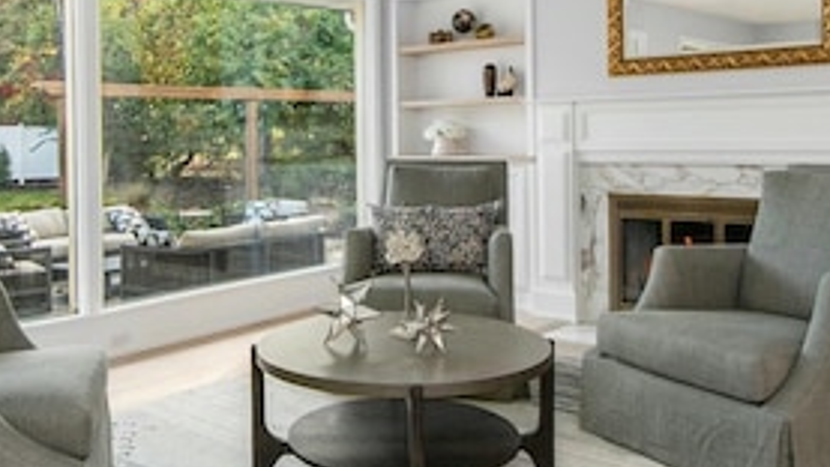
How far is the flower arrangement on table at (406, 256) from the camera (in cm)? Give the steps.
Endpoints: (409, 227), (426, 352)
Physical size ≈ 38.9 cm
Size in pixels = √((426 − 409)² + (352 − 227)²) = 126 px
Focal length ≈ 890 px
Distance from the camera = focal length × physical size ÷ size in pixels = 890 × 38.9 ÷ 126 = 274.8 cm
